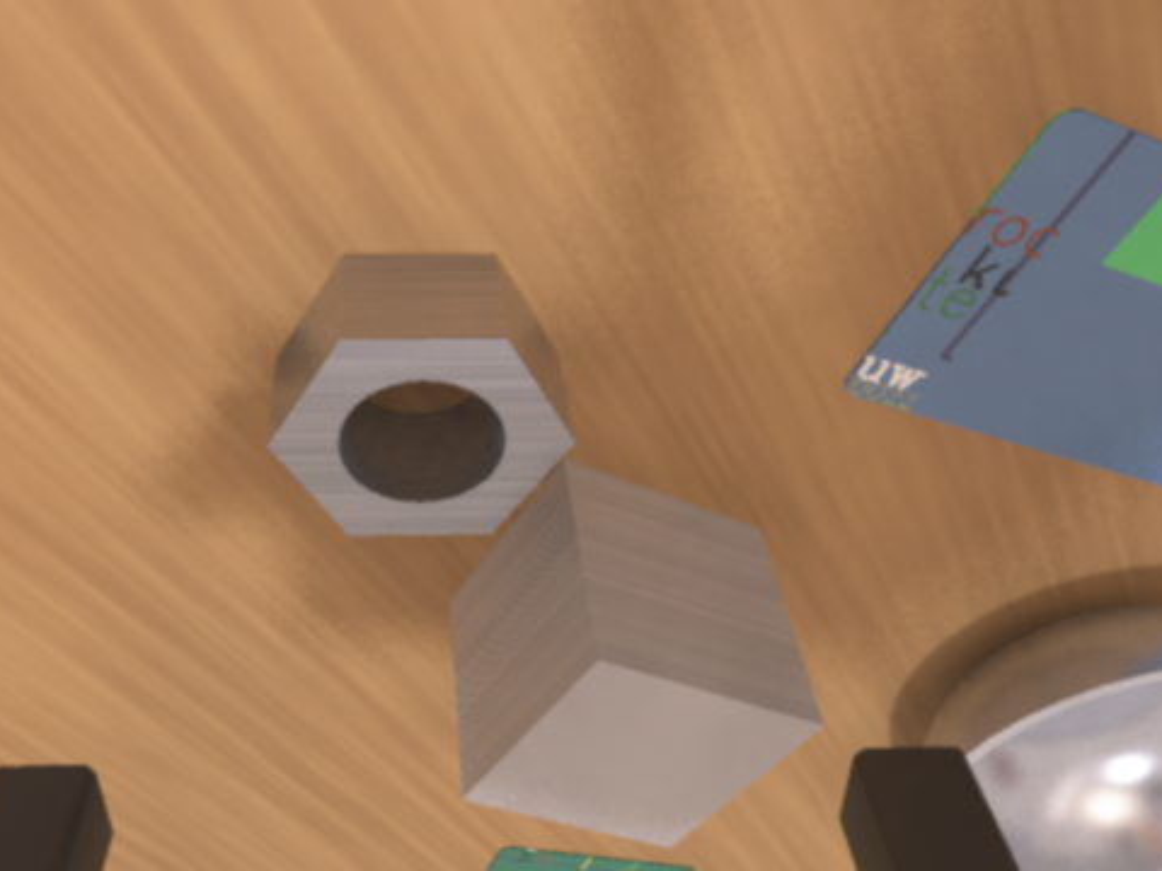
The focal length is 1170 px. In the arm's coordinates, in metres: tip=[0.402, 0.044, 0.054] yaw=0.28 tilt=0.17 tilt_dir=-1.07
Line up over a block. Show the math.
Block: at (623, 661)
Where the gripper would land: (444, 378)
Gap right in the image ≈ 0.024 m
Gap up in the image ≈ -0.039 m
Image right, in the arm's axes = (cos(yaw), sin(yaw)) = (cos(0.28), sin(0.28)) = (0.961, 0.276)
Image up, in the arm's axes = (-sin(yaw), cos(yaw)) = (-0.276, 0.961)
Move = gap right × image right + gap up × image up = 0.024 × (0.961, 0.276) + (-0.039) × (-0.276, 0.961) = (0.034, -0.031) m
Goal = tip + move = (0.402, 0.044) + (0.034, -0.031) = (0.436, 0.013) m
Length of the move = √(0.034² + (-0.031)²) = 0.046 m
Lined up before moving (within 0.02 m)? 0.046 ≥ 0.02, so no
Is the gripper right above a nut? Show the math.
Nut: at (429, 451)
Where the gripper would land: (444, 378)
Gap right in the image ≈ -0.002 m
Gap up in the image ≈ -0.024 m
Image right, in the arm's axes = (cos(yaw), sin(yaw)) = (cos(0.28), sin(0.28)) = (0.961, 0.276)
Image up, in the arm's axes = (-sin(yaw), cos(yaw)) = (-0.276, 0.961)
Move = gap right × image right + gap up × image up = -0.002 × (0.961, 0.276) + (-0.024) × (-0.276, 0.961) = (0.005, -0.024) m
Goal = tip + move = (0.402, 0.044) + (0.005, -0.024) = (0.407, 0.020) m
Length of the move = √(0.005² + (-0.024)²) = 0.025 m
Lined up (within 0.02 m)? 0.025 ≥ 0.02, so no
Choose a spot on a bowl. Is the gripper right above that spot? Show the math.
Bowl: at (1100, 753)
Where the gripper would land: (444, 378)
Gap right in the image ≈ 0.144 m
Gap up in the image ≈ -0.132 m
Image right, in the arm's axes = (cos(yaw), sin(yaw)) = (cos(0.28), sin(0.28)) = (0.961, 0.276)
Image up, in the arm's axes = (-sin(yaw), cos(yaw)) = (-0.276, 0.961)
Move = gap right × image right + gap up × image up = 0.144 × (0.961, 0.276) + (-0.132) × (-0.276, 0.961) = (0.175, -0.087) m
Goal = tip + move = (0.402, 0.044) + (0.175, -0.087) = (0.577, -0.043) m
Length of the move = √(0.175² + (-0.087)²) = 0.195 m
Lined up (within 0.02 m)? 0.195 ≥ 0.02, so no
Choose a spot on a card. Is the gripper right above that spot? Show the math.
Card: at (1073, 310)
Where the gripper would land: (444, 378)
Gap right in the image ≈ 0.099 m
Gap up in the image ≈ -0.010 m, ignoring height (the point only appears above the landing spot because of the viewpoint)
Image right, in the arm's axes = (cos(yaw), sin(yaw)) = (cos(0.28), sin(0.28)) = (0.961, 0.276)
Image up, in the arm's axes = (-sin(yaw), cos(yaw)) = (-0.276, 0.961)
Move = gap right × image right + gap up × image up = 0.099 × (0.961, 0.276) + (-0.010) × (-0.276, 0.961) = (0.098, 0.018) m
Goal = tip + move = (0.402, 0.044) + (0.098, 0.018) = (0.500, 0.062) m
Length of the move = √(0.098² + 0.018²) = 0.100 m
Lined up (within 0.02 m)? 0.100 ≥ 0.02, so no
